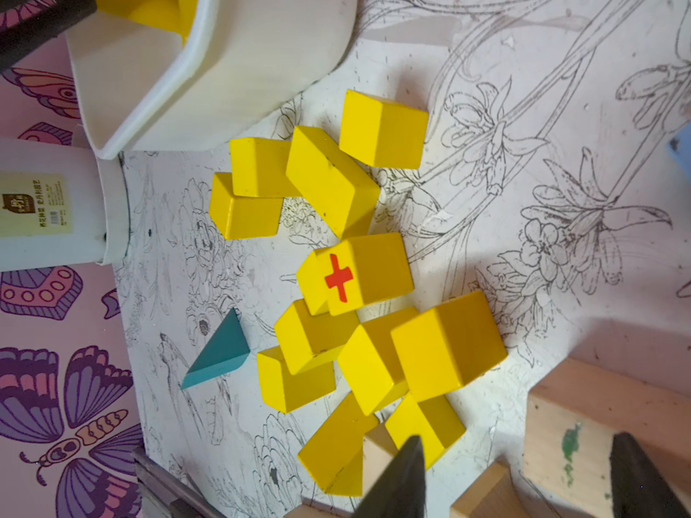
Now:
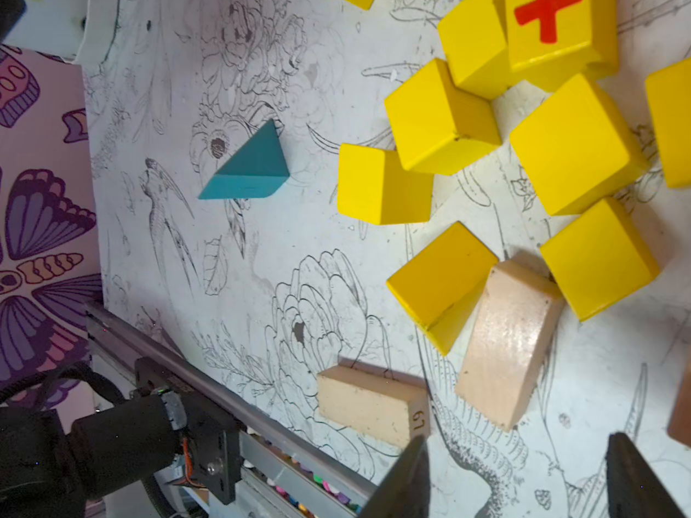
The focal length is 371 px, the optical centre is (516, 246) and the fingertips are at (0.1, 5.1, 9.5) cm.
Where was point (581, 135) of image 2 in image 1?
[368, 366]
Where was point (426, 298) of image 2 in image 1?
[324, 466]
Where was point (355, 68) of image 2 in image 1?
[275, 274]
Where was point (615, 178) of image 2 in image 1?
[392, 393]
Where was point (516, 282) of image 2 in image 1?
[378, 447]
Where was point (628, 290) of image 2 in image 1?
[440, 452]
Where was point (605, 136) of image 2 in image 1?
[379, 369]
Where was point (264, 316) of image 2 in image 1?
[250, 463]
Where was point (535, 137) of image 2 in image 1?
[348, 364]
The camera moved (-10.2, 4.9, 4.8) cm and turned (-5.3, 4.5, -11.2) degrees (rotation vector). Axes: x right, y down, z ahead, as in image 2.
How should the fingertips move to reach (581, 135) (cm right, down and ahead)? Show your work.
Match in image 1: (368, 366)
Lens distortion: small
Corrected for the turn = (368, 366) rotated by (5.3, -4.5, 11.2) degrees = (319, 299)
Disparity in x = 319 - 581 = -262 px
Pixels from centre = 319 - 516 = -197 px
Depth = (focal length · move right - pixels from centre · move ahead) / disparity = (371 · (-10.2) - (-197) · 4.8) / (-262) = (-3784.2 - (-945.6)) / (-262) = -2838.6 / (-262) = 10.8 cm
Right of the camera ≈ 1.9 cm
Down from the camera ≈ -3.0 cm
Offset = (right, down, depth) - fingertips = (1.9, -3.0, 10.8) - (0.1, 5.1, 9.5) = (1.8, -8.1, 1.3) cm
Between the fingers? no
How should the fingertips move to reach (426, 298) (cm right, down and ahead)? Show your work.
Match in image 1: (324, 466)
Lens distortion: small
Corrected for the turn = (324, 466) rotated by (5.3, -4.5, 11.2) degrees = (259, 388)
Disparity in x = 259 - 426 = -167 px
Pixels from centre = 259 - 516 = -257 px
Depth = (focal length · move right - pixels from centre · move ahead) / disparity = (371 · (-10.2) - (-257) · 4.8) / (-167) = (-3784.2 - (-1233.6)) / (-167) = -2550.6 / (-167) = 15.3 cm
Right of the camera = (x - centre x) · depth / focal length = (426 - 516) · 15.3 / 371 = -3.7 cm
Down from the camera = (y - centre y) · depth / focal length = (298 - 246) · 15.3 / 371 = 2.1 cm
Offset = (right, down, depth) - fingertips = (-3.7, 2.1, 15.3) - (0.1, 5.1, 9.5) = (-3.8, -3.0, 5.8) cm
Between the fingers? no
